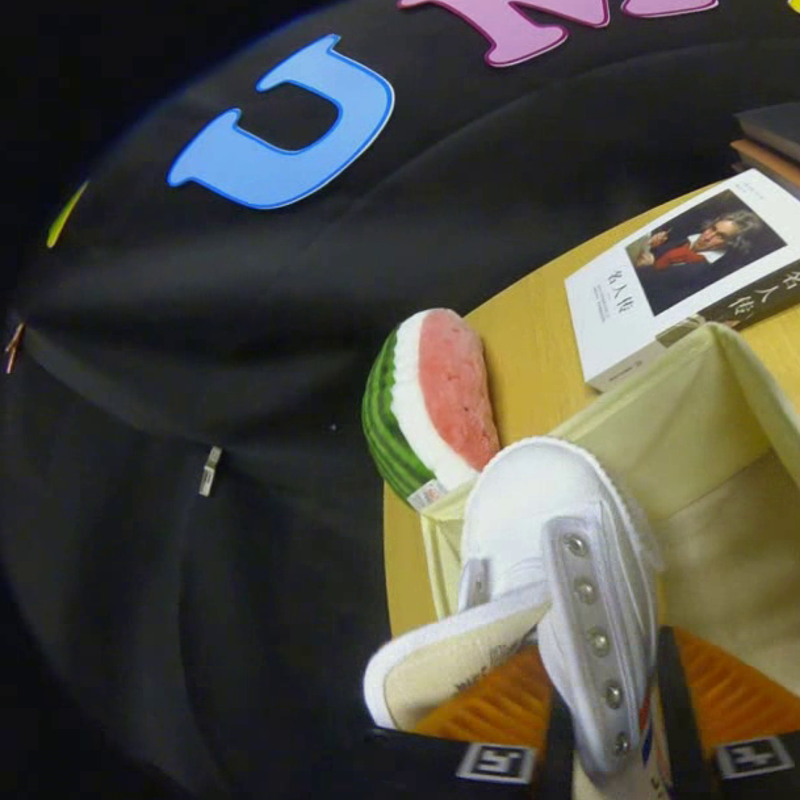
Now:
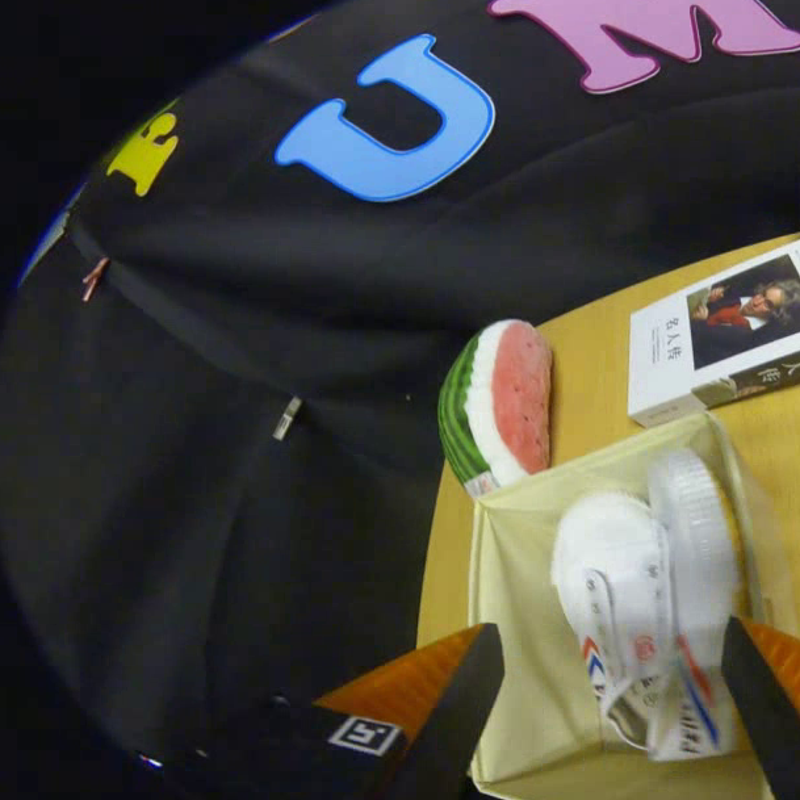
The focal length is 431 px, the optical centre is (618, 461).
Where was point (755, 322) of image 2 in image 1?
[712, 255]
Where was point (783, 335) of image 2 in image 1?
[747, 262]
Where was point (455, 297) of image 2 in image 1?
[367, 302]
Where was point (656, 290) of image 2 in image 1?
[588, 252]
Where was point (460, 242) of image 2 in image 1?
[364, 239]
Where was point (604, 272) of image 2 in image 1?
[521, 252]
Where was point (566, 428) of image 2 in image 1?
[513, 416]
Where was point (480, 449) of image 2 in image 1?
[418, 455]
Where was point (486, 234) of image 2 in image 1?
[391, 226]
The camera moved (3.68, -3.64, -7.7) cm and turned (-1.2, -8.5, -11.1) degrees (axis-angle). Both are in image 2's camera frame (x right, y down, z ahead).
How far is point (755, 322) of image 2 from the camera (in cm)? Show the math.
Same point in image 1: (712, 255)
Lens distortion: too large to triangulate
Depth ≈ 39.7 cm
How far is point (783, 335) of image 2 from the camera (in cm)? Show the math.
Same point in image 1: (747, 262)
Lens distortion: too large to triangulate
Depth ≈ 36.9 cm
